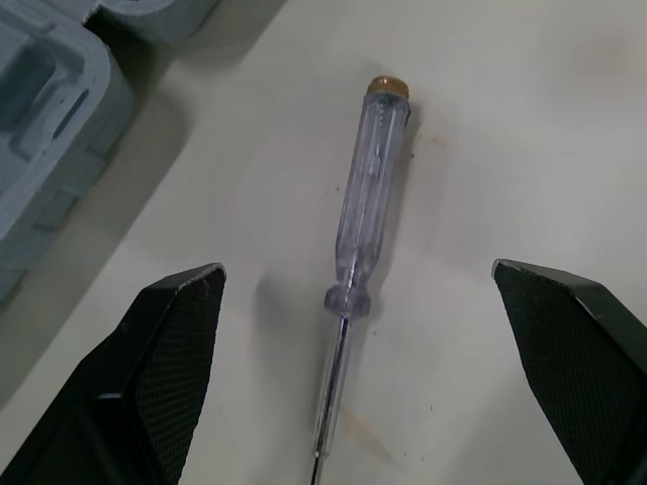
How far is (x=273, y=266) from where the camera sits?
116 millimetres

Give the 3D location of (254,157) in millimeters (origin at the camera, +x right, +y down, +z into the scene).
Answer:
(-21, -26, 119)

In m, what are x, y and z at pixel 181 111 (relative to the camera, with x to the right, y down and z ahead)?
(-0.044, -0.040, 0.120)

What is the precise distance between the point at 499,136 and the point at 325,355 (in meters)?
0.083

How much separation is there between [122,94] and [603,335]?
0.129 m

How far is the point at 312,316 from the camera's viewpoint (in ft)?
0.374

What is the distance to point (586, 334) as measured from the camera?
0.066 m

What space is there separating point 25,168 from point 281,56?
0.083 m

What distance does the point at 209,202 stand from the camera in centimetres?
11.7

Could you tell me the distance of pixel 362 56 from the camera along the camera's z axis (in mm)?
121

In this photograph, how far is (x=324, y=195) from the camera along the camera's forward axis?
0.385 ft

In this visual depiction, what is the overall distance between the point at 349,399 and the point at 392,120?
0.080 metres

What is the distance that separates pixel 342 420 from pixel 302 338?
0.025 meters

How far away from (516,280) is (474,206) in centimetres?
3.2

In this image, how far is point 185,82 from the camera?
0.120m

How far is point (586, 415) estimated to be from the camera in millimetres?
66

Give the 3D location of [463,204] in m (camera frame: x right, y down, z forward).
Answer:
(0.041, -0.011, 0.116)

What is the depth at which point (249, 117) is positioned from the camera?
12.0 centimetres
